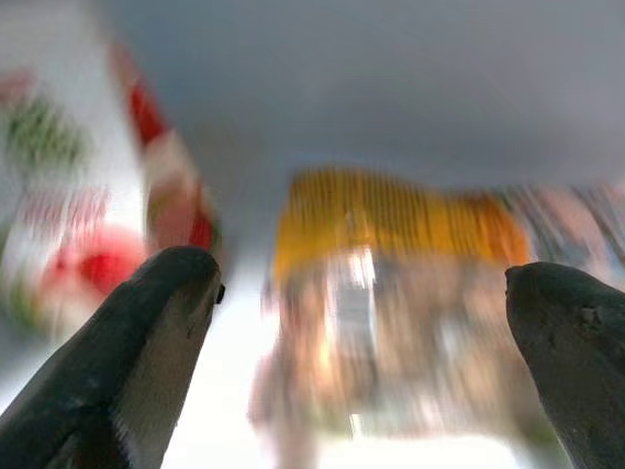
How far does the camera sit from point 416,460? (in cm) 13.5
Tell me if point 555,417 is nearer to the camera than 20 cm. Yep.
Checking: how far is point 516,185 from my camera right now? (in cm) 23.2
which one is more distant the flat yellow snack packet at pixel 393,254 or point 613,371 flat yellow snack packet at pixel 393,254
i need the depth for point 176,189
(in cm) 16.5
